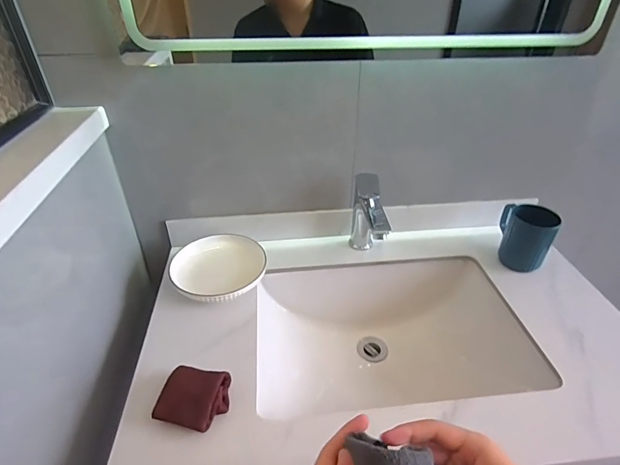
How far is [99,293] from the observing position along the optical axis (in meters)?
0.65

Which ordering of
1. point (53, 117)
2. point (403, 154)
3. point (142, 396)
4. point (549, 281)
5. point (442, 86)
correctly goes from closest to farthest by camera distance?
point (142, 396) → point (53, 117) → point (549, 281) → point (442, 86) → point (403, 154)

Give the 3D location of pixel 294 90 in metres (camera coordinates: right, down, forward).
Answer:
(-0.027, -0.239, 0.648)

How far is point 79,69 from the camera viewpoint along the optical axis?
24.20 inches

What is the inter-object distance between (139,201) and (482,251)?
2.294 feet

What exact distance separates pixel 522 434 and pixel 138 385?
525mm

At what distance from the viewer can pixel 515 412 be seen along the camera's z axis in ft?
1.75

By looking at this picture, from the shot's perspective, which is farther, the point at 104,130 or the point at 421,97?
the point at 421,97

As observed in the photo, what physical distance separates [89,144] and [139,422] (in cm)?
41.5

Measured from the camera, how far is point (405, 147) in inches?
51.43

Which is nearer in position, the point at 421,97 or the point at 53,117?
the point at 53,117

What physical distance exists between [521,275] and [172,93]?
0.72 m

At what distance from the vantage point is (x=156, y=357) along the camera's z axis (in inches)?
22.27

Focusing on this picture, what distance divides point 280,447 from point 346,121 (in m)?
0.54

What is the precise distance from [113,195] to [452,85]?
38.96 inches

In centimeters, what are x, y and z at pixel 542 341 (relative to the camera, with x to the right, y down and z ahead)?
(37.2, 17.4, 61.7)

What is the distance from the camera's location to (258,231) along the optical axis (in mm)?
829

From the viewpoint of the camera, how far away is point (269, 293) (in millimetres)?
838

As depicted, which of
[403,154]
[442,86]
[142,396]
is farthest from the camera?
[403,154]

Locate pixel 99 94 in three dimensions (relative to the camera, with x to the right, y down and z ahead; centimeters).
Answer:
(-34.7, -22.9, 63.8)

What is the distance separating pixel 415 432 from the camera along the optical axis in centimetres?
32.3

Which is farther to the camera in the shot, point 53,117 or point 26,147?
point 53,117

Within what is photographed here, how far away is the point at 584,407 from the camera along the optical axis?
0.54 m
